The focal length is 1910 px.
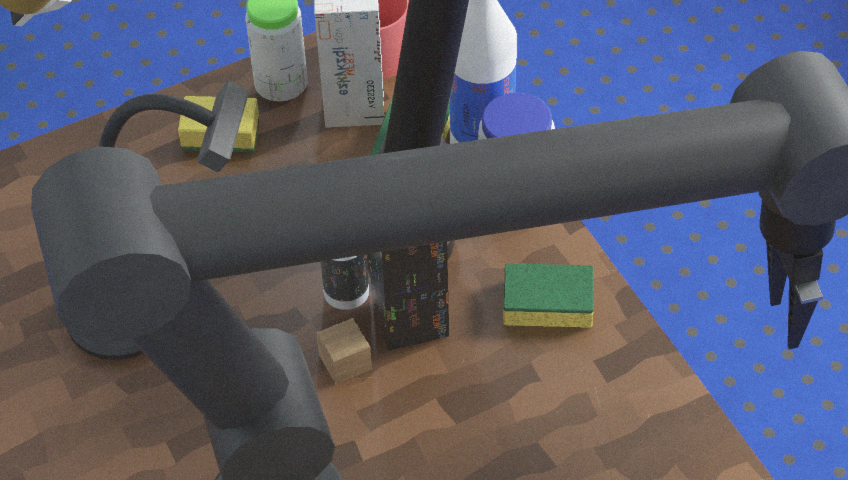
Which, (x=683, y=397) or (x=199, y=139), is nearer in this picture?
(x=683, y=397)

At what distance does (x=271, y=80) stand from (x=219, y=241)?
76.7 centimetres

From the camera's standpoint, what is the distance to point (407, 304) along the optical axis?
2.022m

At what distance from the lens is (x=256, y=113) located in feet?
7.450

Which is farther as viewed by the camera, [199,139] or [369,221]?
[199,139]

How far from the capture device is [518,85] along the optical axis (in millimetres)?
3493

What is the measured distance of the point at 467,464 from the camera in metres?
1.983

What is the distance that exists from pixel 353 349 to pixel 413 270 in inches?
4.56

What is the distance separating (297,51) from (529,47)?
4.418 ft

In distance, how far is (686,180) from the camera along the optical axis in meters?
1.661

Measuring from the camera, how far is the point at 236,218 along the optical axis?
1.541 meters

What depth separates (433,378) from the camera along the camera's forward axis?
6.735 feet

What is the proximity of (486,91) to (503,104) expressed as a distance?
0.081 feet

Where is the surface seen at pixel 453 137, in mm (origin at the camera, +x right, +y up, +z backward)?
(34, 119, -2220)

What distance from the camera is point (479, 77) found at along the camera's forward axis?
211.2 cm

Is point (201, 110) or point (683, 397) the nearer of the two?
point (201, 110)

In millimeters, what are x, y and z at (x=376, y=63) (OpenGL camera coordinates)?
(-55, 204, -2204)
